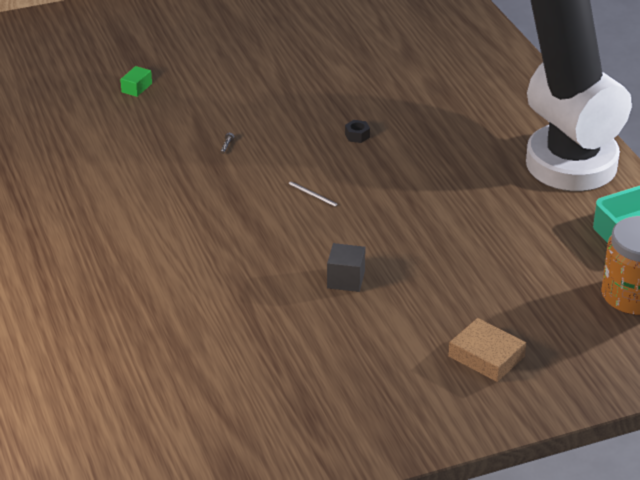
**Question:** Which one is more distant from the lens: the box at [487, 349] or the spot at pixel [535, 151]?
**Answer:** spot at pixel [535, 151]

**Question:** Tell me how far into the scene the nut at [357, 131] sits, measured from the camera. Give it in metres.
**Answer:** 2.31

**Question:** What is the distance between the camera and the block at [346, 267], in metres?
**Answer:** 2.03

**Question:** Does the spot at pixel [631, 240] appear closer to the camera than the spot at pixel [21, 115] in this picture?
**Answer:** Yes.

**Question:** How far from the camera would you say the spot at pixel [227, 135] is, in metres?
**Answer:** 2.31

**Question:** Depth to the spot at pixel [542, 3], please. Give it in metres.
**Answer:** 2.04

